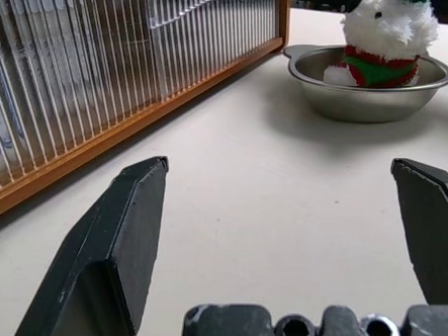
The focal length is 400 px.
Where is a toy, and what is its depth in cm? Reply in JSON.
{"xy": [390, 23], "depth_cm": 30.0}
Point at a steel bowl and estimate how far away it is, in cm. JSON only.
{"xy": [357, 104], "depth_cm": 33.3}
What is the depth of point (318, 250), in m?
0.212
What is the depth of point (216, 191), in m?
0.258
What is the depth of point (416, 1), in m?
0.300
